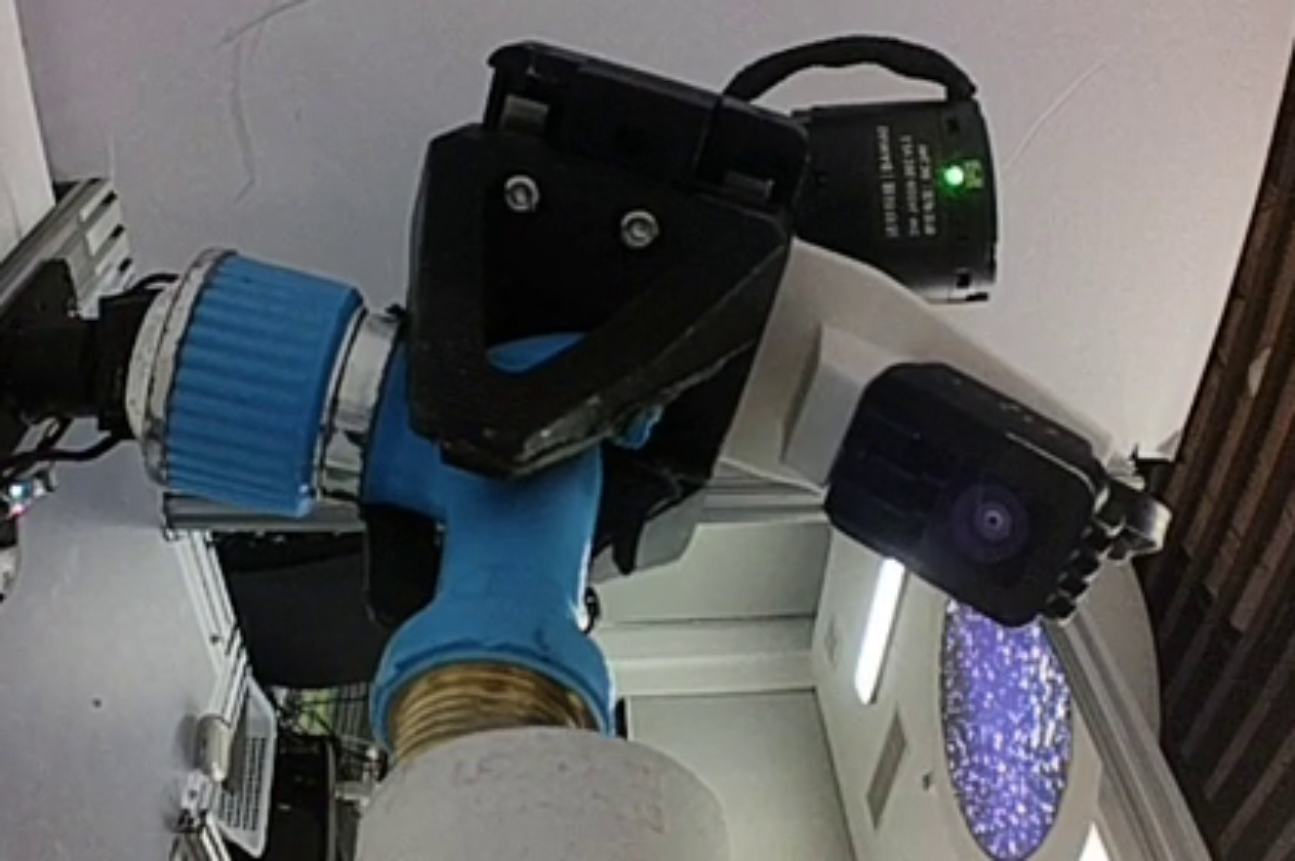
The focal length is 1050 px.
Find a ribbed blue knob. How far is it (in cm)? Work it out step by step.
Pixel: (266, 327)
Opposite edges: (225, 503), (282, 267)
Size in pixels = sqrt((282 - 225)**2 + (503 - 267)**2) = 243 px
True size ~ 3.5 cm
Distance = focal length * true size / size in pixels = 1050 * 3.5 / 243 = 15.1 cm
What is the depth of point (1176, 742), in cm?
245.4
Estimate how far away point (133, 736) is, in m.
0.786
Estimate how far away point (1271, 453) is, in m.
2.083
